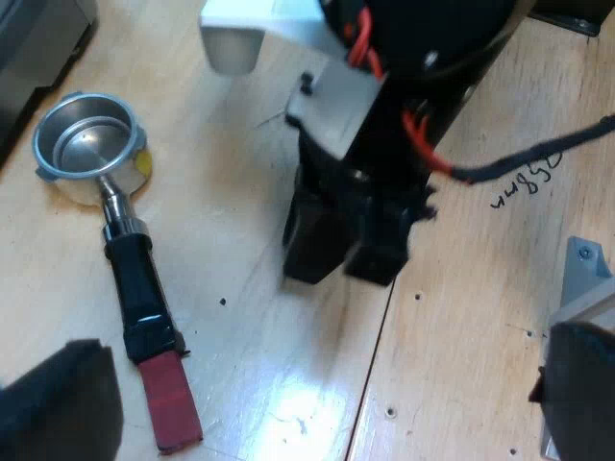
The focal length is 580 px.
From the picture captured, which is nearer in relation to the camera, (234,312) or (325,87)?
(325,87)

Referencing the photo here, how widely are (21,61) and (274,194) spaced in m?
0.165

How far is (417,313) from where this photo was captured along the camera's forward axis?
34.8cm

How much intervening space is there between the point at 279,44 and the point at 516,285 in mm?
234

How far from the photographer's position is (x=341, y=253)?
0.283 m

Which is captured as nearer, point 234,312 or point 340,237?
point 340,237

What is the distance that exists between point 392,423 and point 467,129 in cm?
20.7

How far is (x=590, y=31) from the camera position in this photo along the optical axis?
446 mm

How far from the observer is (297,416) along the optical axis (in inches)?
12.56

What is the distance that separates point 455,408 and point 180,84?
27.3cm

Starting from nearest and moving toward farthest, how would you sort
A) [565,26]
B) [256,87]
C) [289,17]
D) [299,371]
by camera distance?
[289,17] < [299,371] < [256,87] < [565,26]

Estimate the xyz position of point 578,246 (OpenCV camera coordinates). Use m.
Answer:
(0.168, 0.001, 0.375)

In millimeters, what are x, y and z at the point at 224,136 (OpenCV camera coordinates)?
(-60, -72, 386)

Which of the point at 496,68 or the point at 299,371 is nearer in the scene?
the point at 299,371

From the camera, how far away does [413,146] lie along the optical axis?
228mm

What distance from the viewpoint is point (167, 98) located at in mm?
393

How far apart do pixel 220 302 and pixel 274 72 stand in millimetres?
172

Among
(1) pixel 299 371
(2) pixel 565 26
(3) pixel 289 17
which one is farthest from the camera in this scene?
(2) pixel 565 26

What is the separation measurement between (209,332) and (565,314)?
0.203 metres

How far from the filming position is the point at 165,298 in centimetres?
33.9

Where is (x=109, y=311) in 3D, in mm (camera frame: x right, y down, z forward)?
(-117, 38, 333)

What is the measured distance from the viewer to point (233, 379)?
32.4 cm

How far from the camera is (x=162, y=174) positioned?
1.215 feet
